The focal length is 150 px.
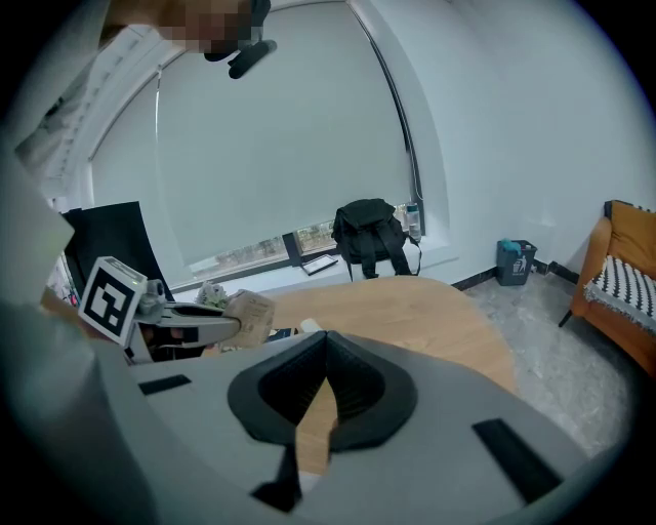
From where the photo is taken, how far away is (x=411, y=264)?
0.751 metres

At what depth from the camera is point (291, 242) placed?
958 mm

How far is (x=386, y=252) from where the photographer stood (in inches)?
29.11

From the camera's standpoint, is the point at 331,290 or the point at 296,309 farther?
the point at 331,290

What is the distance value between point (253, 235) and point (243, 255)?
1.069ft

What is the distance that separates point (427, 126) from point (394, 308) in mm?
928

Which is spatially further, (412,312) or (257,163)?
(257,163)

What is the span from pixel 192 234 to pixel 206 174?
408 mm

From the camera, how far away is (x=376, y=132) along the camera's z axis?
772mm

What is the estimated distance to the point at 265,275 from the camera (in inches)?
39.24

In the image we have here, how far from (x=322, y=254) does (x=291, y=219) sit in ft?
0.982

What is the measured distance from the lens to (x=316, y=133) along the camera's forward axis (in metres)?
0.748

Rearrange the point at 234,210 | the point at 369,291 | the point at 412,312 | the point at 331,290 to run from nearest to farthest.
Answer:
the point at 412,312, the point at 369,291, the point at 331,290, the point at 234,210

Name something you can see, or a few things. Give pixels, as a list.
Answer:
- small teal trash bin (517, 260)

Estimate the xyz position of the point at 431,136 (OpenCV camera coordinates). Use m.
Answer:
(0.532, -0.644, 0.609)

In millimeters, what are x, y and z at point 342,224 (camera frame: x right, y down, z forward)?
(69, -189, 836)

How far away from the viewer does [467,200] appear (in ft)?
2.207

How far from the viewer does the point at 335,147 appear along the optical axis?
0.787 metres
